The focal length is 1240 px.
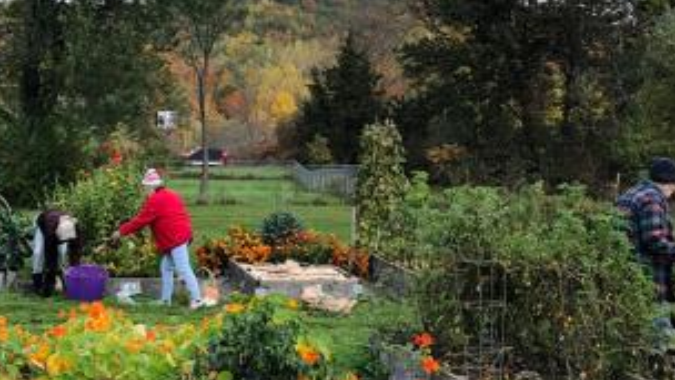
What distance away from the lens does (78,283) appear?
42.6 ft

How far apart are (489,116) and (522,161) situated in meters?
1.92

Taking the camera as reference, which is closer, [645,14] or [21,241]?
[21,241]

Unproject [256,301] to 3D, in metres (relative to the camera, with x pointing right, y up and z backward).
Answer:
(-0.45, -0.62, -7.03)

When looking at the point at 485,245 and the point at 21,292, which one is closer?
the point at 485,245

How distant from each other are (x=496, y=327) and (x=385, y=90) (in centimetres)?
5381

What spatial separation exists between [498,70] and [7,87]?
13.5 meters

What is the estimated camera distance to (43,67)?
110 feet

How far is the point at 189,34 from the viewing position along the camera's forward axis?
121 feet

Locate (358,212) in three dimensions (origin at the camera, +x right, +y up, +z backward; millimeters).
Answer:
(276, -288, -16135)

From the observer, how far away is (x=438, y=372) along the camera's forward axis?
7604 millimetres

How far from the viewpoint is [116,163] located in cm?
1534

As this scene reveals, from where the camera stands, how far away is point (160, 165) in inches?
1446

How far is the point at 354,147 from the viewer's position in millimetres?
55562

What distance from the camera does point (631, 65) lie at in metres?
30.5

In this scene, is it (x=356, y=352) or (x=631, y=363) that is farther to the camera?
(x=356, y=352)

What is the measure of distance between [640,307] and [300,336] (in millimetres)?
2279

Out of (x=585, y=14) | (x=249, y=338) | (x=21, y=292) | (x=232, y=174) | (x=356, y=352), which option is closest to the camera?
(x=249, y=338)

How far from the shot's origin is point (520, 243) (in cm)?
786

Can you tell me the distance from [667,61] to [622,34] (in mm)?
11168

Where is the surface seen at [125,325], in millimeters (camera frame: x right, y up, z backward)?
(-1215, -783, -7295)

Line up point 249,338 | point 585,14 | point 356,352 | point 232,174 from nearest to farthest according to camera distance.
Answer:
point 249,338, point 356,352, point 585,14, point 232,174

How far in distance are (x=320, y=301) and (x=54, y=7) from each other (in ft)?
79.5
